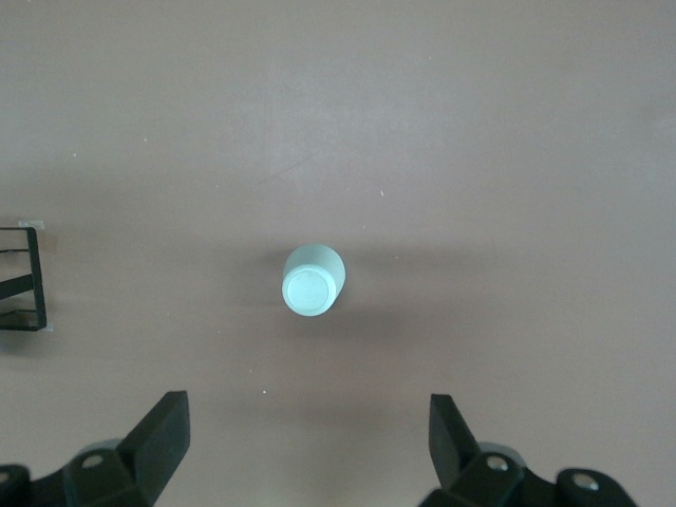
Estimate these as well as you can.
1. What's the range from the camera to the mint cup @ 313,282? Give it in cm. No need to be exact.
42 cm.
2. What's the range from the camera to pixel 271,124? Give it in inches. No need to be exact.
19 in.
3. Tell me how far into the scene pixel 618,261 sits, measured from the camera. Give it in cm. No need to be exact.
50 cm.
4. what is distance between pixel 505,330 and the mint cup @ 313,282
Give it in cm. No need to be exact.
26 cm.
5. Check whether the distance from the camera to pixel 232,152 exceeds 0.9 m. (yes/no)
No.
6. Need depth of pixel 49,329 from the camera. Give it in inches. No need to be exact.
21 in.
